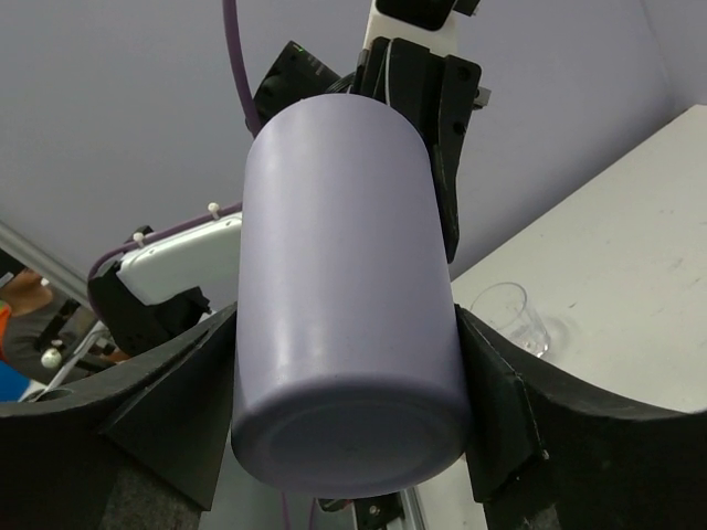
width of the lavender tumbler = 2.4 in
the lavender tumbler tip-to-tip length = 5.2 in
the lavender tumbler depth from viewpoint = 3.8 in
